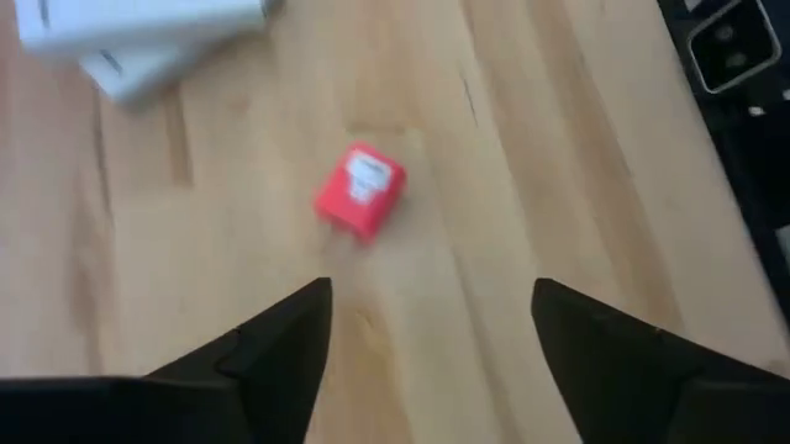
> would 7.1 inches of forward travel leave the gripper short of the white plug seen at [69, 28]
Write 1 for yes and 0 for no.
0
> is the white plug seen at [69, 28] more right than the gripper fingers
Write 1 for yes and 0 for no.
0
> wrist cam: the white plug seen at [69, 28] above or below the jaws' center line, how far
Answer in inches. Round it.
up 3 inches
